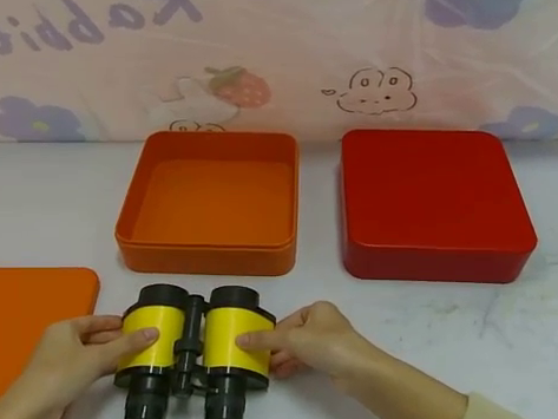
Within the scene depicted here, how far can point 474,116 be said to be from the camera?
24.84 inches

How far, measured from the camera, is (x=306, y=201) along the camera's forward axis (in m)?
0.651

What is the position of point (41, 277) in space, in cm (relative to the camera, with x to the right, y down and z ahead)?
(-24.7, 7.6, 59.1)

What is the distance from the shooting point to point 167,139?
64.2 cm

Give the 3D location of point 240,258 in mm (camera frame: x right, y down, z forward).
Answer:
(-40, 55, 585)

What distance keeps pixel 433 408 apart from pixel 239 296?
201 mm

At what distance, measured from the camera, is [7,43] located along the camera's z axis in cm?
58.8

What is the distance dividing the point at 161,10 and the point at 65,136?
288 mm

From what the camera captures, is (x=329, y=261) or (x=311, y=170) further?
(x=311, y=170)

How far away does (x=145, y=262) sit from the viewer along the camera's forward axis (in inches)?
23.26

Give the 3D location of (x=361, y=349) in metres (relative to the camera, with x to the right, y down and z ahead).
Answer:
(0.062, 0.115, 0.436)

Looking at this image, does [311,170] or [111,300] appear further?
[311,170]

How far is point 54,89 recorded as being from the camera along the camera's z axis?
64.6 cm

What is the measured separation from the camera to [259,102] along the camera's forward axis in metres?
0.642

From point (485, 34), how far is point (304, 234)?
29.8 centimetres

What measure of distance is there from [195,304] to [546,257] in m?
0.374

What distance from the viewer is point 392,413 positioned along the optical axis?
41.4cm

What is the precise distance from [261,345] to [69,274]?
23.9 cm

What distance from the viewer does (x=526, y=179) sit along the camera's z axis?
68.2 centimetres

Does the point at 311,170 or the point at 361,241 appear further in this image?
the point at 311,170

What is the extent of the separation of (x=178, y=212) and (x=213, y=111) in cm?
16.1
